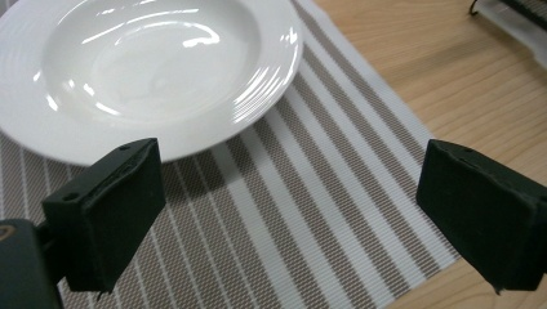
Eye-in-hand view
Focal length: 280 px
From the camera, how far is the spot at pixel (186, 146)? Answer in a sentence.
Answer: The depth of the spot at pixel (186, 146) is 6.0 inches.
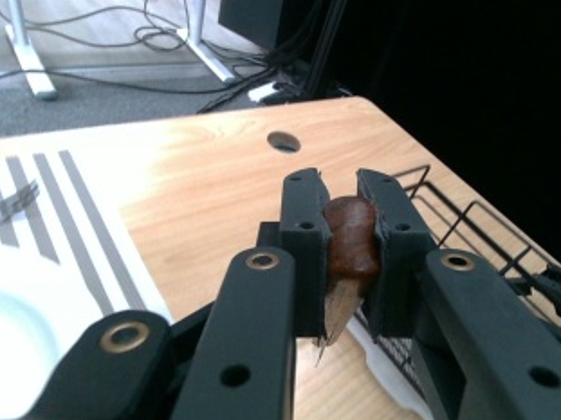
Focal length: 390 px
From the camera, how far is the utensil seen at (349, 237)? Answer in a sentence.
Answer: The depth of the utensil seen at (349, 237) is 3.6 inches.
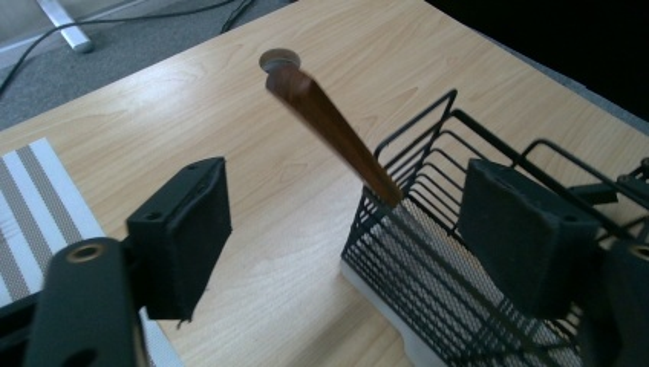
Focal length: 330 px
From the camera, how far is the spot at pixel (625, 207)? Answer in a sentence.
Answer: The depth of the spot at pixel (625, 207) is 12.0 inches.
